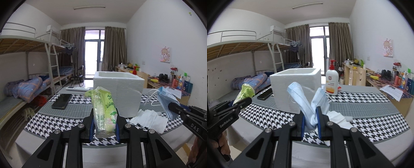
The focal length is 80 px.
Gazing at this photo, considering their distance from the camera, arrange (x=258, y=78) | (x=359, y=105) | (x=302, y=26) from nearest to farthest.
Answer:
(x=359, y=105) < (x=258, y=78) < (x=302, y=26)

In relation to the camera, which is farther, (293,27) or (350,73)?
(293,27)

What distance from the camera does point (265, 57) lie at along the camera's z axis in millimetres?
2639

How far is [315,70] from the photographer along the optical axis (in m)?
0.30

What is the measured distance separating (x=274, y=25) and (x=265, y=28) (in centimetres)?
62.3

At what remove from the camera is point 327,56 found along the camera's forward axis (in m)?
3.55

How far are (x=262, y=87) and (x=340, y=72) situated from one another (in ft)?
8.67

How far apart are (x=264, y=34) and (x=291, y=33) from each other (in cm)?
161.1

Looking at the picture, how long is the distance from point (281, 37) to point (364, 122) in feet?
14.48

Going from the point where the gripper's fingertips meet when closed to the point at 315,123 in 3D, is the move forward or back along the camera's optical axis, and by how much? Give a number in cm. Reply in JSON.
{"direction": "back", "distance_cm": 3.7}

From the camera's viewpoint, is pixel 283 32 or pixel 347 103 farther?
pixel 283 32

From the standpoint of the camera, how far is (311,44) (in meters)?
3.49

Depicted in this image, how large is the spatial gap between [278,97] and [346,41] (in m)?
3.79

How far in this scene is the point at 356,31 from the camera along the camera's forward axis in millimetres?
2013

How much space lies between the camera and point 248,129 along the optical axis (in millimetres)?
200

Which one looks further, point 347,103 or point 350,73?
point 350,73

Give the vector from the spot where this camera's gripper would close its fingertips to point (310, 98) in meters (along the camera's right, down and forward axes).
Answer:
(-0.004, -0.002, 0.133)

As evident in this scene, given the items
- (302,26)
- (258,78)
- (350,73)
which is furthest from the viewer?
(302,26)

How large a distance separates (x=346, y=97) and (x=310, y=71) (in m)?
0.24

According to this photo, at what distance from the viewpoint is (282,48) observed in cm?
272.9

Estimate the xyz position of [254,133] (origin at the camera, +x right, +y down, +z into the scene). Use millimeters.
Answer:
(-197, 161, 190)

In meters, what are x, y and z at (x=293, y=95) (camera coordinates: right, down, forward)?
(-0.025, 0.010, 0.114)

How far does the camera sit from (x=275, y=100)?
31.0 centimetres

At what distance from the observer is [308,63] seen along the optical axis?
287.6 cm

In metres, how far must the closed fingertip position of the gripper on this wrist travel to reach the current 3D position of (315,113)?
0.03

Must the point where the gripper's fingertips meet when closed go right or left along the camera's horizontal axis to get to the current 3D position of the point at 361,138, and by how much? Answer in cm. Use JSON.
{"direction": "right", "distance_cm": 4.3}

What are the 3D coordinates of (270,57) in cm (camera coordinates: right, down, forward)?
(-171.7, -128.9, 284.6)
